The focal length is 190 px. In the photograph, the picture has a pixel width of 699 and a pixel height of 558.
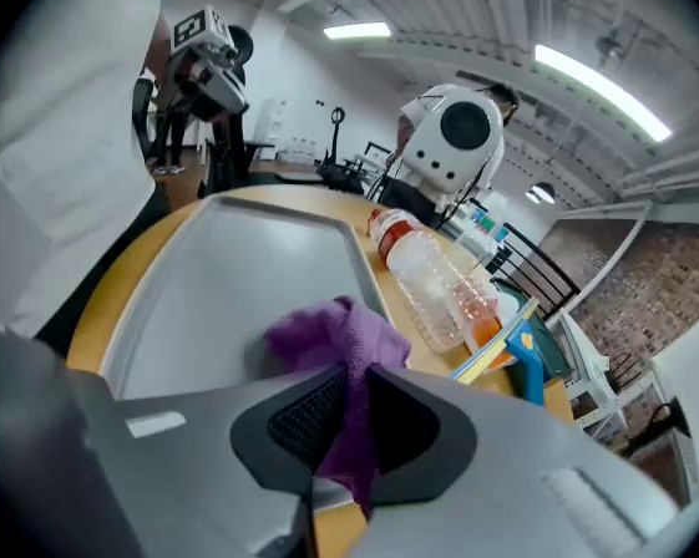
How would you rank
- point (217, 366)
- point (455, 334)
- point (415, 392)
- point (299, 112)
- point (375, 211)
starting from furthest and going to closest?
point (299, 112), point (375, 211), point (455, 334), point (217, 366), point (415, 392)

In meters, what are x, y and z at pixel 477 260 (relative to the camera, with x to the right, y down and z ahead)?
(0.225, -0.031, 0.288)

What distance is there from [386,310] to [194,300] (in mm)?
207

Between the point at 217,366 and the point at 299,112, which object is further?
the point at 299,112

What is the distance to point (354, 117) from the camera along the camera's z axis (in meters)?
3.437

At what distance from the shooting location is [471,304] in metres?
0.216

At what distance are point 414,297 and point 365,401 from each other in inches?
8.54

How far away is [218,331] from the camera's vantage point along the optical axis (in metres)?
0.150

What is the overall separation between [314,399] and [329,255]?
0.234m

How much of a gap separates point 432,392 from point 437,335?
205mm

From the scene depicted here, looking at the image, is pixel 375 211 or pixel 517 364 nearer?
pixel 517 364

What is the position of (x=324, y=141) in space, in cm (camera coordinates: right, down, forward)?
(-58.5, -300.0, 355.0)

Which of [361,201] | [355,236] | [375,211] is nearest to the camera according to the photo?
[355,236]

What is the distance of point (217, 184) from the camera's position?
2.325 feet

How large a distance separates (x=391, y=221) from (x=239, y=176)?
0.700 meters

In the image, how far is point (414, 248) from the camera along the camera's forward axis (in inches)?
11.26

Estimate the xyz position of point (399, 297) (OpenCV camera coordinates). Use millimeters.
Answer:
(82, 30, 301)

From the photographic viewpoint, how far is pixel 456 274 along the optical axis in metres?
0.241

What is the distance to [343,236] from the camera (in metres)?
0.349

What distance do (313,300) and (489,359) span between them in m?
0.216

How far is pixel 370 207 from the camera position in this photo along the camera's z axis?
600 mm

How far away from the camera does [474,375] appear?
0.518ft
